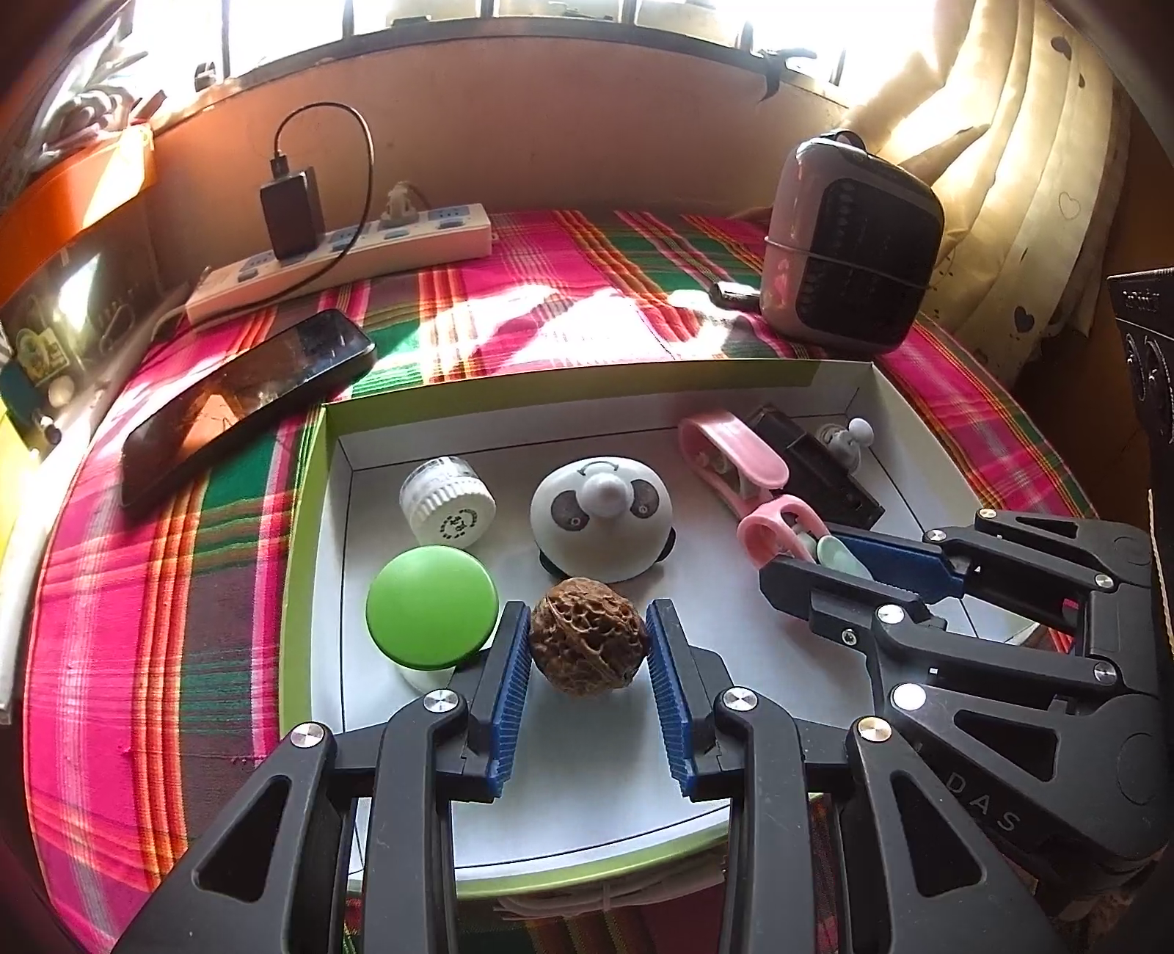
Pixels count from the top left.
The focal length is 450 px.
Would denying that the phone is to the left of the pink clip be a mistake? Yes
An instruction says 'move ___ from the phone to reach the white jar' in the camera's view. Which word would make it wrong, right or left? Left
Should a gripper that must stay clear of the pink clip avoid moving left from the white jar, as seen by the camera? No
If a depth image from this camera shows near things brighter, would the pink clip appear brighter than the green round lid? No
